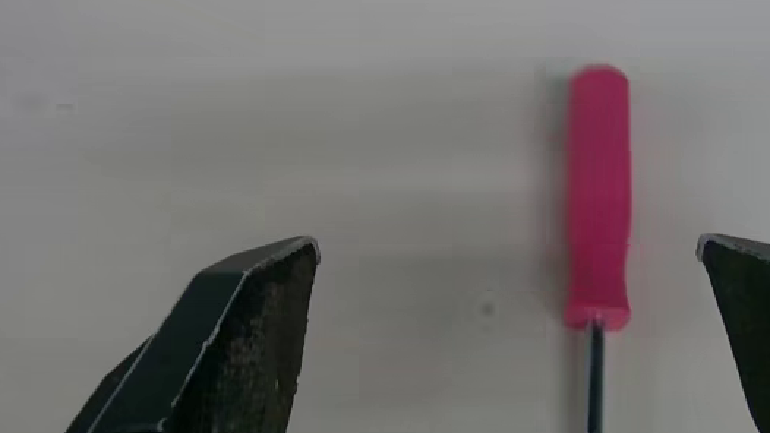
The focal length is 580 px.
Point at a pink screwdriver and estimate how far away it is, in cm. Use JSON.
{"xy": [600, 117], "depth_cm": 18.6}
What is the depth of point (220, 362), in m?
0.062
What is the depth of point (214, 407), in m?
0.061
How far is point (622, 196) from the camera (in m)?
0.173
